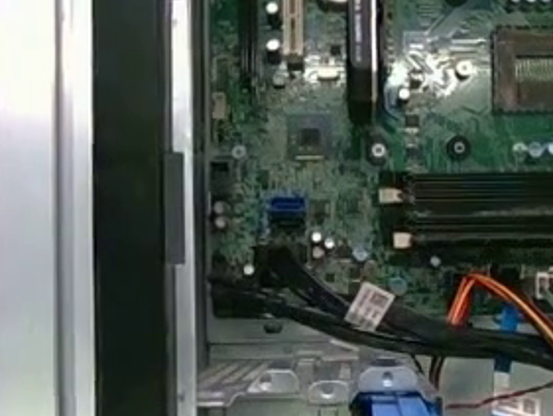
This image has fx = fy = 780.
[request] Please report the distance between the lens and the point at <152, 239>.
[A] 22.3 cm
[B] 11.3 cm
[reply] A
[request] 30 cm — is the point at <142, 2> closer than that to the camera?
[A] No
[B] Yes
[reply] B
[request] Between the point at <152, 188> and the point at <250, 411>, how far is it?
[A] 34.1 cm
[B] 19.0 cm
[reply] B
